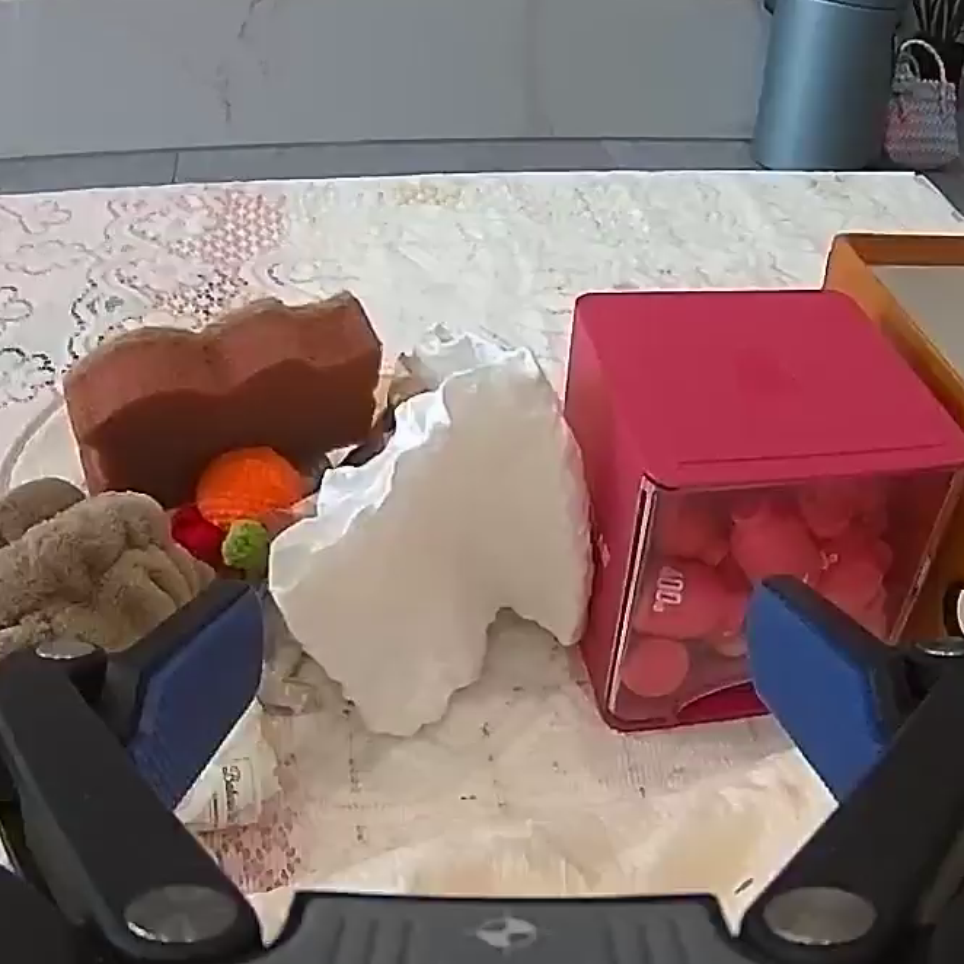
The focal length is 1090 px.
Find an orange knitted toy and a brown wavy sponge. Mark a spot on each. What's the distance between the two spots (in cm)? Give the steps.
Orange knitted toy: at (252, 481), depth ≈ 38.9 cm
Brown wavy sponge: at (155, 401), depth ≈ 36.8 cm
Offset across the image ≈ 4.3 cm
Depth offset = 38.9 − 36.8 = 2.1 cm
Distance = √(offset across the image² + depth offset²) = √(4.3² + 2.1²) = 4.8 cm
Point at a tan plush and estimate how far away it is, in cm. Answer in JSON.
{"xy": [50, 559], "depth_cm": 29.9}
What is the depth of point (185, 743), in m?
0.10
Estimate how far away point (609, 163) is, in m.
1.97
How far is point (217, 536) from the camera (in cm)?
38.1
